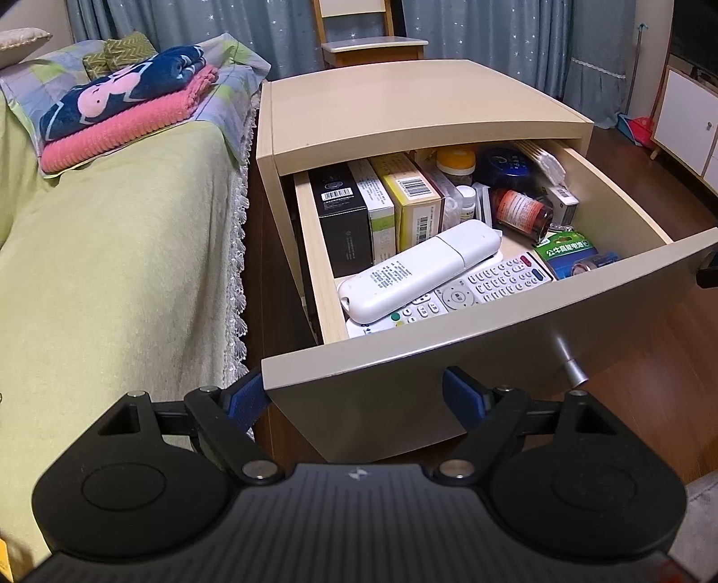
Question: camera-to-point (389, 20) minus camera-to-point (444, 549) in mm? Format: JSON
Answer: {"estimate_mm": 1168}

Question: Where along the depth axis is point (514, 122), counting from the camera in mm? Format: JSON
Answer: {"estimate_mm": 295}

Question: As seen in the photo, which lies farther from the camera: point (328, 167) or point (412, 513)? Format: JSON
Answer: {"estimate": "point (328, 167)"}

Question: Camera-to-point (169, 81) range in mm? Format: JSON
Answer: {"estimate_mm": 548}

